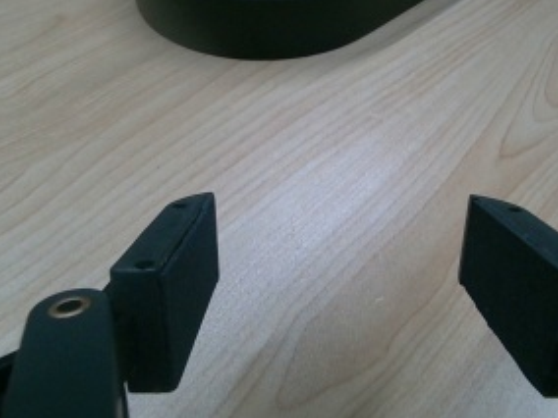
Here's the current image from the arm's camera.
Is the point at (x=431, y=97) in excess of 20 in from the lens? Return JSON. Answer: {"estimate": false}
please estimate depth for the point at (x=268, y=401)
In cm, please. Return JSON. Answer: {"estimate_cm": 11.8}
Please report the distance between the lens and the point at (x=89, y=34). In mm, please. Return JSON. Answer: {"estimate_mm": 224}
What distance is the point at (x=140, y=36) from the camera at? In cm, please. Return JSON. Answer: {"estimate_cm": 22.2}
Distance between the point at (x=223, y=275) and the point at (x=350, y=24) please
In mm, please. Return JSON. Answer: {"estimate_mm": 142}
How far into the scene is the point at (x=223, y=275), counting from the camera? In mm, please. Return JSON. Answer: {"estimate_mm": 140}
